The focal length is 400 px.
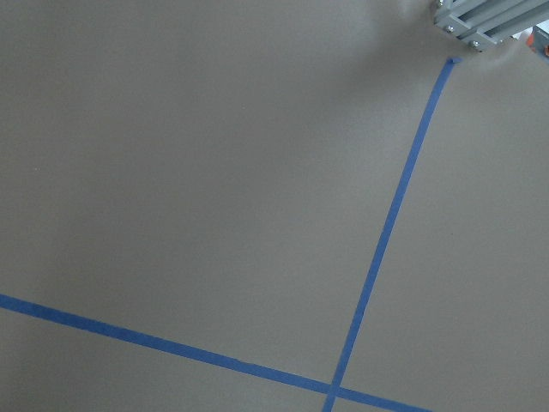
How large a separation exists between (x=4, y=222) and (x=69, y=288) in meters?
0.07

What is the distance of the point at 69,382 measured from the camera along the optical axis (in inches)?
12.65

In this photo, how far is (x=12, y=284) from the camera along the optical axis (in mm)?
308

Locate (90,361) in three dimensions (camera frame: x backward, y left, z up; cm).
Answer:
(-32.5, 15.1, -12.5)

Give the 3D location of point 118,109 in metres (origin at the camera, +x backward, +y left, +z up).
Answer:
(-0.324, 0.127, 0.080)

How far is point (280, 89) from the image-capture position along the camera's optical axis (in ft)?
1.18

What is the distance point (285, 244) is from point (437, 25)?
26.4cm

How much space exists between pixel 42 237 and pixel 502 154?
17.66 inches

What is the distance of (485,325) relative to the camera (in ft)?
1.41

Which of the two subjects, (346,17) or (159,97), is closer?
(159,97)

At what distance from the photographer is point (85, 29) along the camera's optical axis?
31.6 cm

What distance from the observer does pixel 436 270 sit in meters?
0.41

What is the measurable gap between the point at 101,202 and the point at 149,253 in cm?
5.7

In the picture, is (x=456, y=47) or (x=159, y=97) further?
(x=456, y=47)

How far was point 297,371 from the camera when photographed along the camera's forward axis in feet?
1.23

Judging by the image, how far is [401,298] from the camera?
401mm

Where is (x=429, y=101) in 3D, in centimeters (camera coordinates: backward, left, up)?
(-40.1, -15.5, 10.7)

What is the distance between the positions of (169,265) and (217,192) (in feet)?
0.24

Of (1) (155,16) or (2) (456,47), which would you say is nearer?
(1) (155,16)

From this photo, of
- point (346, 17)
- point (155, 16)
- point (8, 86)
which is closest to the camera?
point (8, 86)

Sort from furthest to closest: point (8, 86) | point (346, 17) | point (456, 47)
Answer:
point (456, 47) → point (346, 17) → point (8, 86)

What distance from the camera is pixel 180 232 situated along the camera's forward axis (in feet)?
1.12

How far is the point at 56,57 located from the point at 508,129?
0.44 meters
